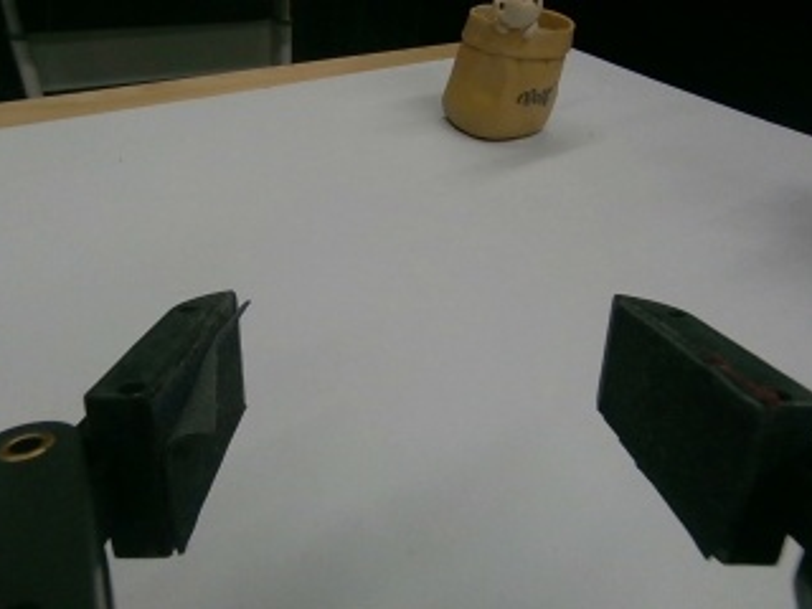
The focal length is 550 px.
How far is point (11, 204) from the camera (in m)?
0.290
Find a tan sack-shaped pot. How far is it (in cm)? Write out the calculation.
Position in the image: (501, 95)
Endpoints: (458, 56), (557, 87)
Size in pixels = sqrt((557 - 458)^2 + (87 - 56)^2) = 104 px
Real size ≈ 7.6 cm
Distance = focal length * real size / size in pixels = 550 * 7.6 / 104 = 40.2 cm
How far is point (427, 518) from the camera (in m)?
0.179
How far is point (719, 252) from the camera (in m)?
0.325
